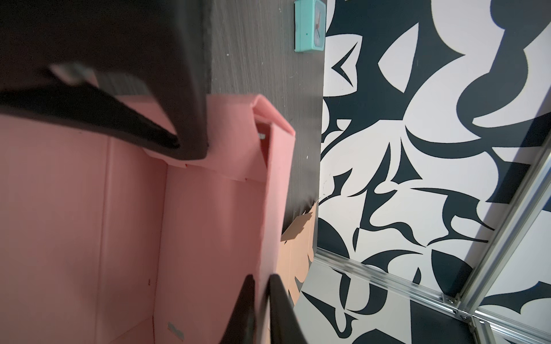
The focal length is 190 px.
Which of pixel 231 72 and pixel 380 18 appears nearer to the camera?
pixel 231 72

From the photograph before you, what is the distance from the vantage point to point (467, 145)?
41.1cm

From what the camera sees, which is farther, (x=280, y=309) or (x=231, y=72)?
(x=231, y=72)

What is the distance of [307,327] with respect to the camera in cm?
56.1

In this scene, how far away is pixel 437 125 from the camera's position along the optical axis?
16.61 inches

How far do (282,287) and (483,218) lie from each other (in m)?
0.629

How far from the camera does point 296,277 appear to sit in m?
0.502

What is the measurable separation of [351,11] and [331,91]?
0.499 ft

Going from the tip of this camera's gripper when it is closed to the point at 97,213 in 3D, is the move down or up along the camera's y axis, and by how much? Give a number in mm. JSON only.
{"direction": "up", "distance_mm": 29}

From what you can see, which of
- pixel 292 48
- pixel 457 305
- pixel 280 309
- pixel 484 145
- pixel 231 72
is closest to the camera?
pixel 280 309

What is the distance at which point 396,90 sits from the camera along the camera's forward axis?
43.1cm

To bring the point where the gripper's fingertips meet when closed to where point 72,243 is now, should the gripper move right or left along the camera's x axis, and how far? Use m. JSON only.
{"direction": "left", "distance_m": 0.099}

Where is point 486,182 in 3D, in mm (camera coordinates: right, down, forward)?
(489, 17, 421)

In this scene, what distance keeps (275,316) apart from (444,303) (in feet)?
2.538

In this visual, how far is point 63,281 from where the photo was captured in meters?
0.100

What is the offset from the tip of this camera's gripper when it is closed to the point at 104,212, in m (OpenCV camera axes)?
(-0.091, -0.029, 0.018)

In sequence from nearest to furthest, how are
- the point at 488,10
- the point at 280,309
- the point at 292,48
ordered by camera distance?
the point at 280,309 < the point at 292,48 < the point at 488,10

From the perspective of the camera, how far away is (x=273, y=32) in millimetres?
244

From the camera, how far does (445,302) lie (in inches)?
21.87

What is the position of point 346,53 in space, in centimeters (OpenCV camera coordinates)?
(19.3, -25.9, 44.4)

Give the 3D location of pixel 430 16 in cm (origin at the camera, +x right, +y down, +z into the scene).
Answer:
(31.4, -27.6, 36.1)

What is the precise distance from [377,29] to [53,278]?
0.568 meters

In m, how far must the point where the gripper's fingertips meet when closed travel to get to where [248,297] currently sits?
0.019

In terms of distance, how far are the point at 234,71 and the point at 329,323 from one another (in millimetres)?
666

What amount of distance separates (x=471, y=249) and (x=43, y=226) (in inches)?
30.14

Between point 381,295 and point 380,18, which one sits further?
point 381,295

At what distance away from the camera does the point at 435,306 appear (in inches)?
22.18
